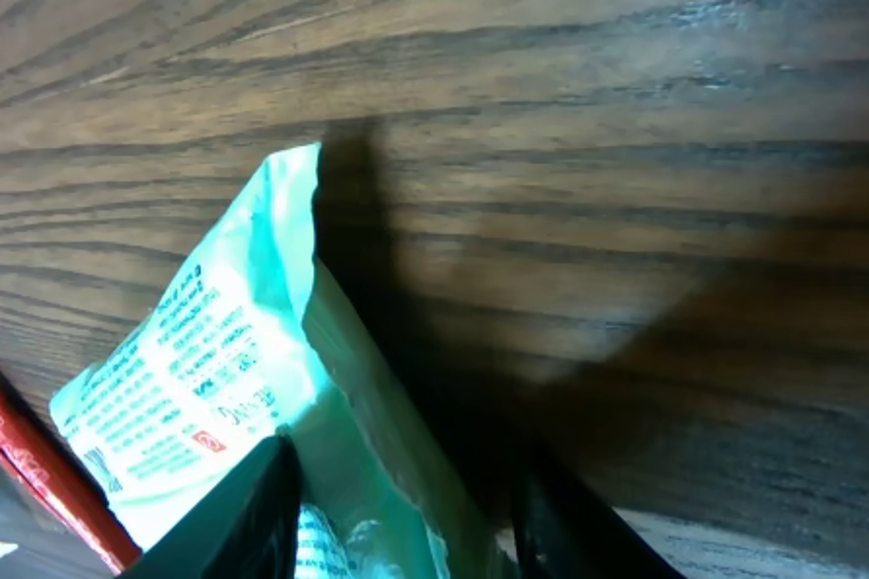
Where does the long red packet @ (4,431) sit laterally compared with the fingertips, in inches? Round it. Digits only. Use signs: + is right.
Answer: -5
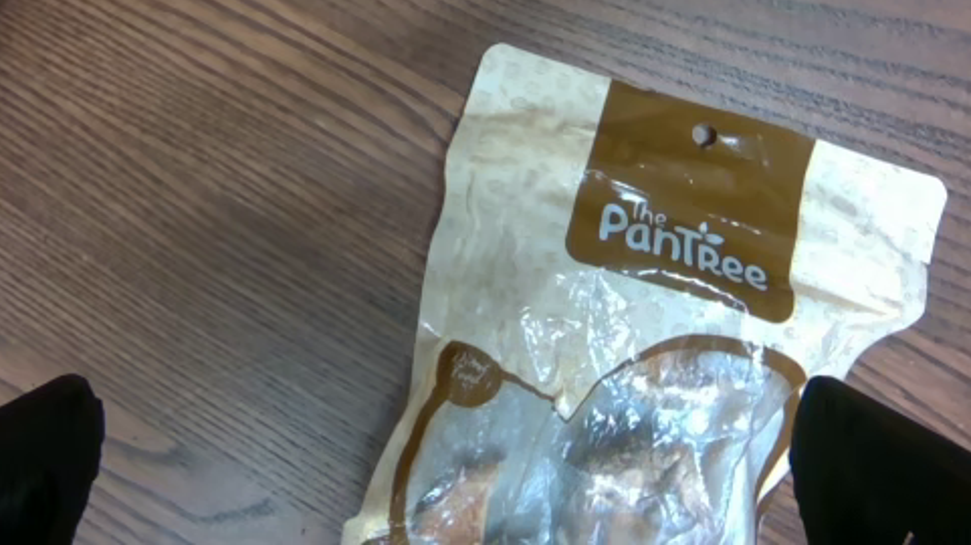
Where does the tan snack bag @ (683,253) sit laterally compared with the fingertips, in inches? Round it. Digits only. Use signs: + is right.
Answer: 3
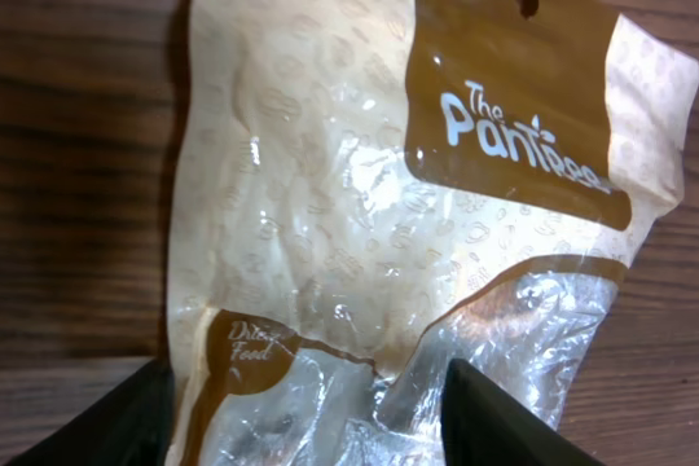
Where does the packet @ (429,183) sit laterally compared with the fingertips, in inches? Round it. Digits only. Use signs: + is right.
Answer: 1
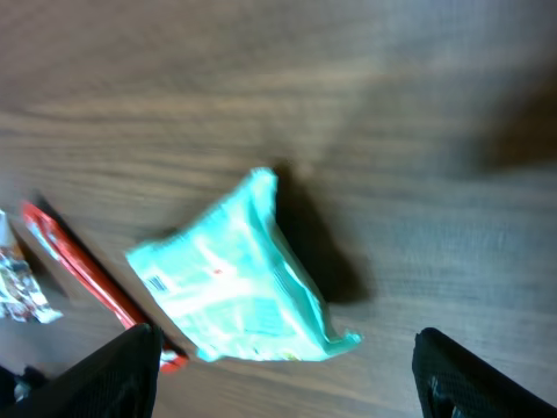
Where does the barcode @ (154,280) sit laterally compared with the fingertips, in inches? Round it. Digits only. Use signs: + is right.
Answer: -3
